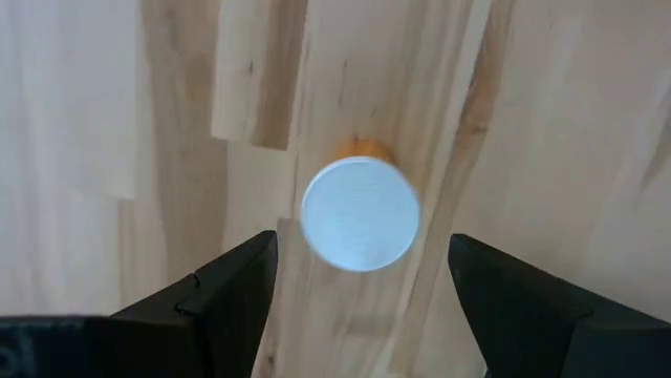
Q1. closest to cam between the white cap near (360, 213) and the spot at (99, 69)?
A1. The white cap near (360, 213)

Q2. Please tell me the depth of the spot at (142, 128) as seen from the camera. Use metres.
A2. 0.192 metres

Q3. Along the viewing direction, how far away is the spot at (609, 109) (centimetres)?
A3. 17.2 centimetres

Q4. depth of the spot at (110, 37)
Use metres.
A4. 0.179 metres

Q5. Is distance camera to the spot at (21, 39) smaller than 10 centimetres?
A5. No

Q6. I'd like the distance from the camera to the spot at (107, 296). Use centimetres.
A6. 22.8 centimetres

